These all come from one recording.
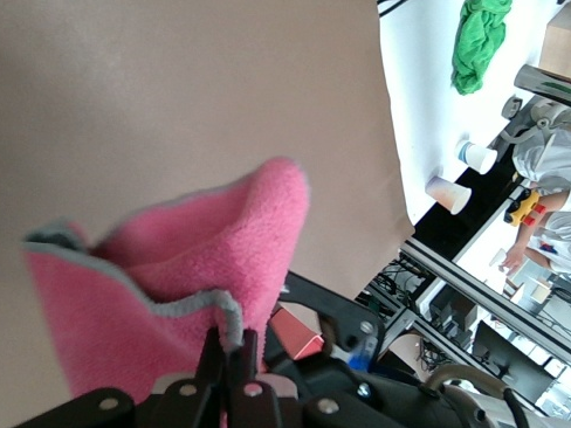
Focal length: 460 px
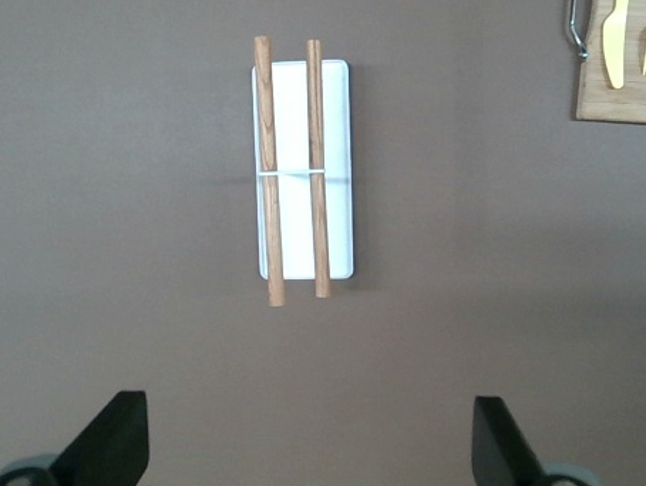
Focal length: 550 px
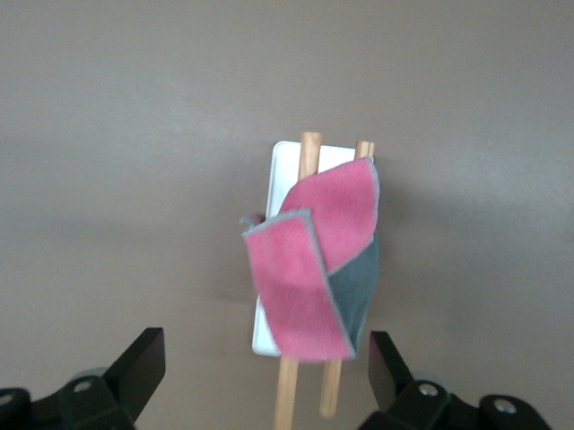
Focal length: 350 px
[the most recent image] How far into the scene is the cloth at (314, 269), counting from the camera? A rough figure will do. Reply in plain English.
About 246 mm.
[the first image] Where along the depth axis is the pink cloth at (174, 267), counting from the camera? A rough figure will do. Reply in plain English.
159 mm or so.
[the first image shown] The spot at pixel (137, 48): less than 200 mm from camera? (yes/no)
No.
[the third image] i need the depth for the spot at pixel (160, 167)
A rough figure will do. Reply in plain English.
378 mm from the camera.
